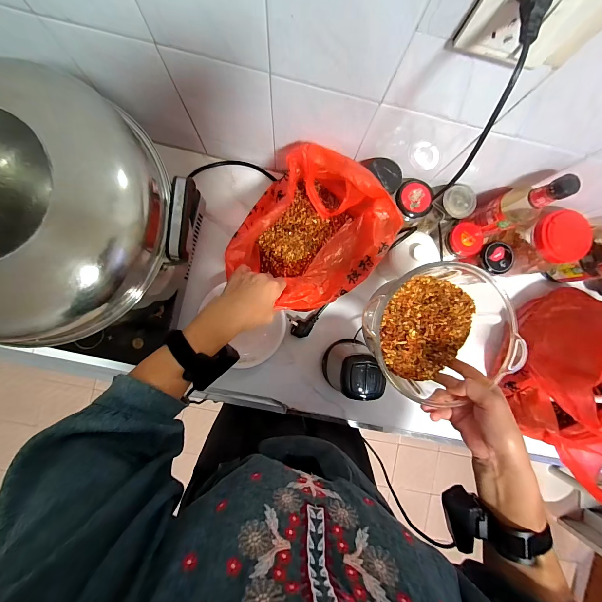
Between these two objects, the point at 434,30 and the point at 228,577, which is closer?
the point at 228,577

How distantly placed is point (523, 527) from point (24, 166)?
0.785 m

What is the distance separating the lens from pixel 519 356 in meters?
0.358

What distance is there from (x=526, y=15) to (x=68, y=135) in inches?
16.73

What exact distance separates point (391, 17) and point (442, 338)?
1.245 ft

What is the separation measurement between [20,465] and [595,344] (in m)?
0.827

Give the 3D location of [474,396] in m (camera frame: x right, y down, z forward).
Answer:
(0.201, 0.111, 0.339)

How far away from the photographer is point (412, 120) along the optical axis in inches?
16.02

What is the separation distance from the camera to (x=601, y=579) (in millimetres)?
1335

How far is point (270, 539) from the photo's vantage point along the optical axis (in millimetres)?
246

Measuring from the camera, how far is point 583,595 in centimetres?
141.1

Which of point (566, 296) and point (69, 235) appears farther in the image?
point (566, 296)

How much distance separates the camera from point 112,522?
0.750 ft

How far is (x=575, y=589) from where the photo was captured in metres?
1.480

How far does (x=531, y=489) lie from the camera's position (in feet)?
1.016

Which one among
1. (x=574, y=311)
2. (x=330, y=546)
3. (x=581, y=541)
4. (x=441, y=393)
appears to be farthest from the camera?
(x=581, y=541)

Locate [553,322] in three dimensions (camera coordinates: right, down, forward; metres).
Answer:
(0.506, 0.042, 0.585)

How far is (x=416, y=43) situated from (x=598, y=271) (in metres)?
0.598

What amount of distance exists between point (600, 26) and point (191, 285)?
62.2 cm

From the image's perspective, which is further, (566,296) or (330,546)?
(566,296)

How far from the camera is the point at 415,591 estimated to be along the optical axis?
0.233m

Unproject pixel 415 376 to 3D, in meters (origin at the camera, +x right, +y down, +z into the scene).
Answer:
(0.158, 0.104, 0.401)

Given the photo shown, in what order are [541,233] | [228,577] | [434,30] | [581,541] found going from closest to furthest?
[228,577] < [434,30] < [541,233] < [581,541]
